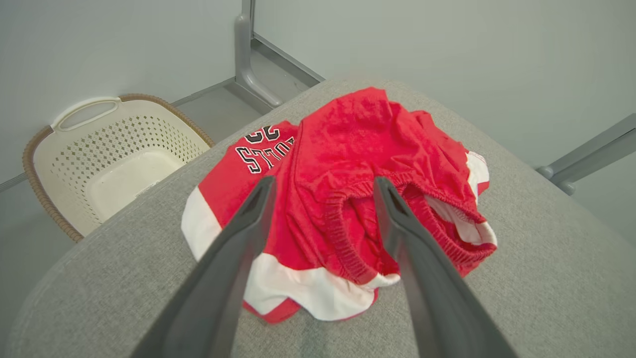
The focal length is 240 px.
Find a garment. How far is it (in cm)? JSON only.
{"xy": [323, 266], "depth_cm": 15.5}
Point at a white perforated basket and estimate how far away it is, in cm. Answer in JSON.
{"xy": [98, 158], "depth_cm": 48.4}
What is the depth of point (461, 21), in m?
0.514
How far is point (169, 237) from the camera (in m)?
0.172
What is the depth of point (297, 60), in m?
0.832
